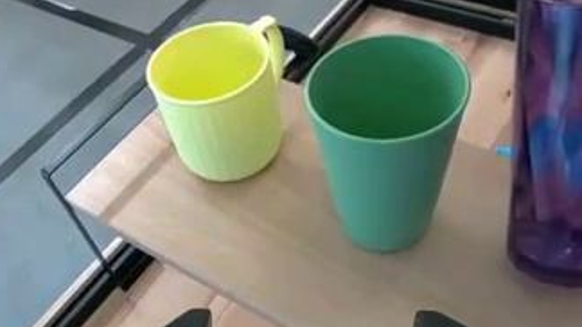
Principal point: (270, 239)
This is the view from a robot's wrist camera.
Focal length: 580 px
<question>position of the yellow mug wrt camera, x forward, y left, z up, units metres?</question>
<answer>(0.433, 0.040, 0.129)</answer>
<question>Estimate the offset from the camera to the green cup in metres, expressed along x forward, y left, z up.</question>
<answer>(0.348, -0.070, 0.090)</answer>
